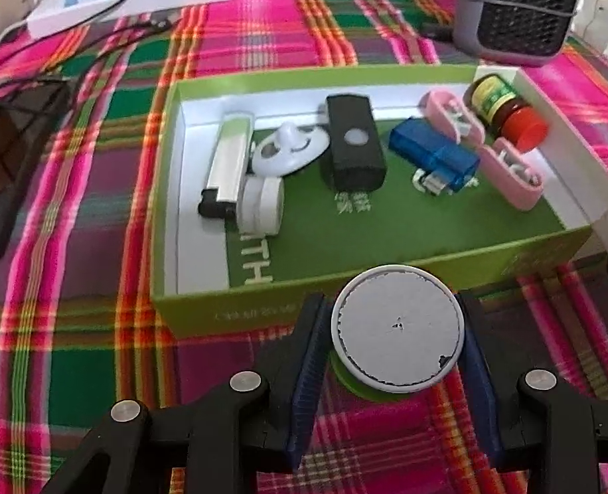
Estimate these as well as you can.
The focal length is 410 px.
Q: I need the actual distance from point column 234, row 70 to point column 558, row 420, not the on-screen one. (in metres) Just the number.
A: 0.297
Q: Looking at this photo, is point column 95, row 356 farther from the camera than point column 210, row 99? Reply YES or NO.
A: NO
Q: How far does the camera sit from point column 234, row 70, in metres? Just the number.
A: 0.287
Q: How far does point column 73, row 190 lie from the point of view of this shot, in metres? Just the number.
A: 0.220
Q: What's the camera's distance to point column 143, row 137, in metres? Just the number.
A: 0.245
